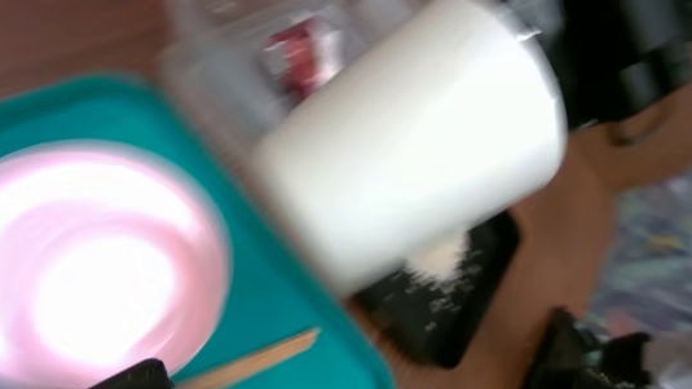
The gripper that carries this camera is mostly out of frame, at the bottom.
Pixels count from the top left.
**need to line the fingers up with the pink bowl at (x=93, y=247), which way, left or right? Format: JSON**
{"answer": "left"}

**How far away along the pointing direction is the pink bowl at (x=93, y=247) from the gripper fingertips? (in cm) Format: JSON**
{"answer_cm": 20.9}

